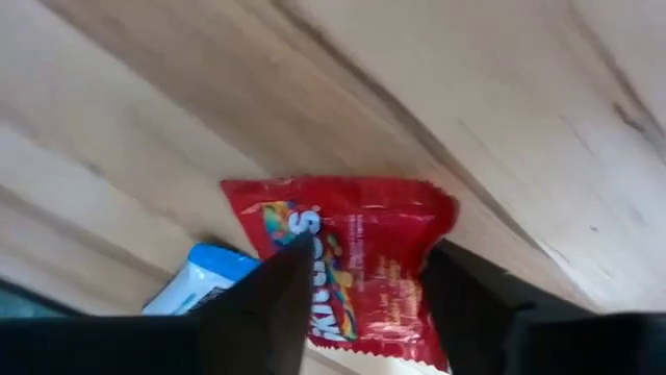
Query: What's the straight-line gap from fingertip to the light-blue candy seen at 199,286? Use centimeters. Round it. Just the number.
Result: 7
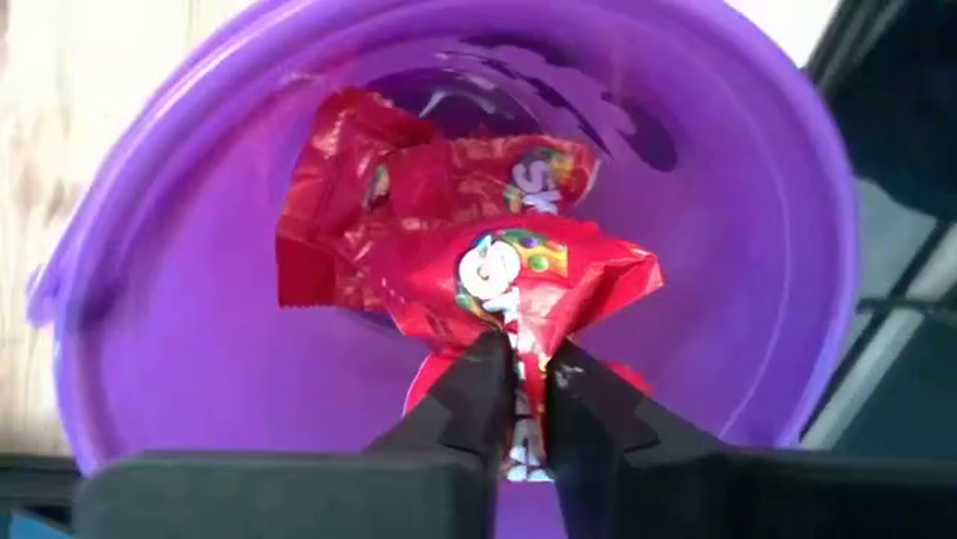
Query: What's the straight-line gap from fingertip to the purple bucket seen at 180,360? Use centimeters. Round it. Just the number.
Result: 7
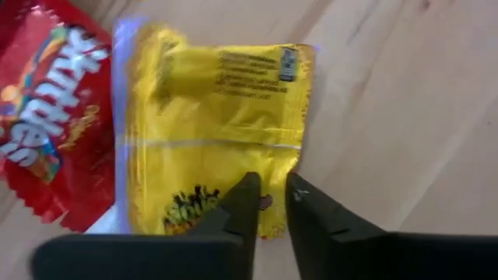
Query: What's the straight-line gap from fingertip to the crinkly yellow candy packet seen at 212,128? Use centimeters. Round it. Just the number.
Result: 4
